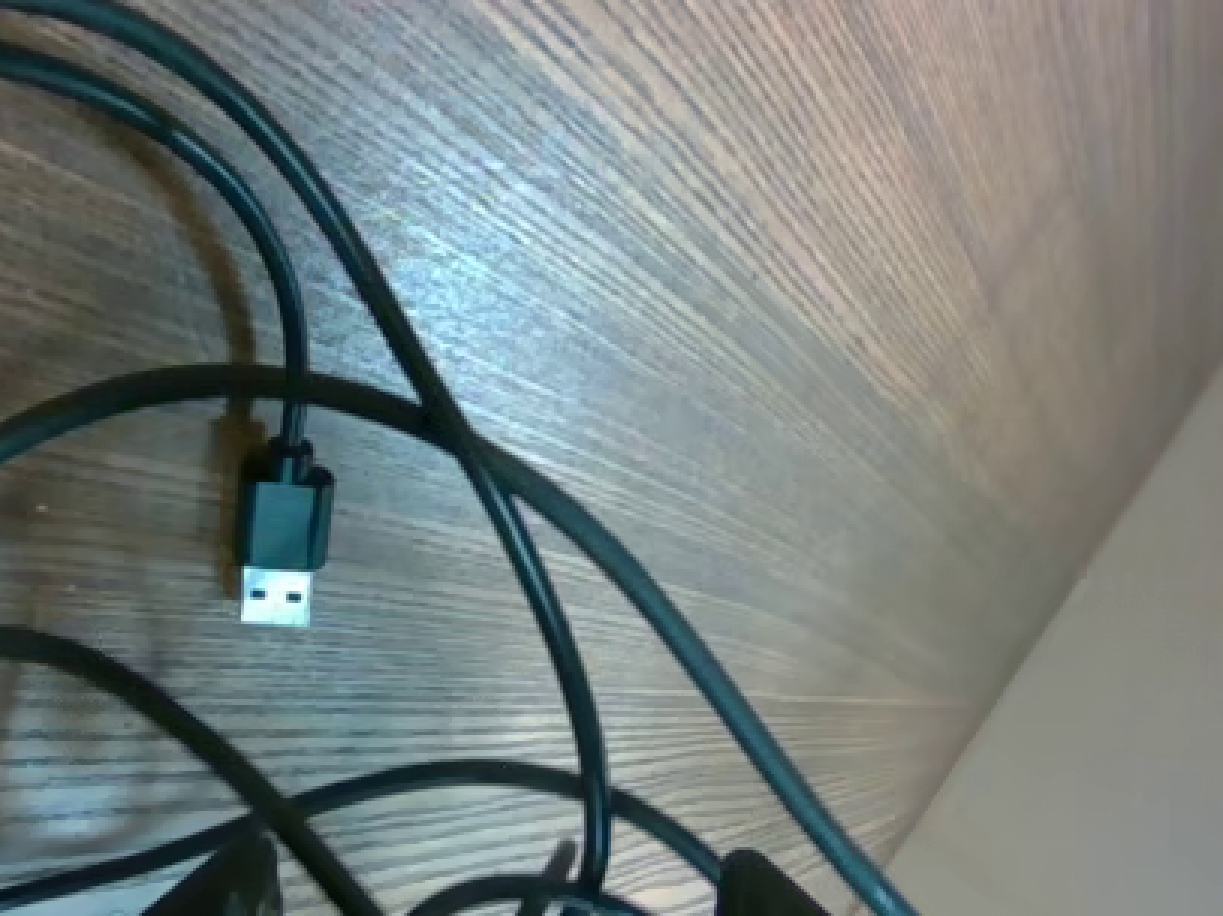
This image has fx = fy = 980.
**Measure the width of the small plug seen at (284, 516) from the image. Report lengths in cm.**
~1.4 centimeters.

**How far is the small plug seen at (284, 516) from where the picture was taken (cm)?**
~15.8 centimeters.

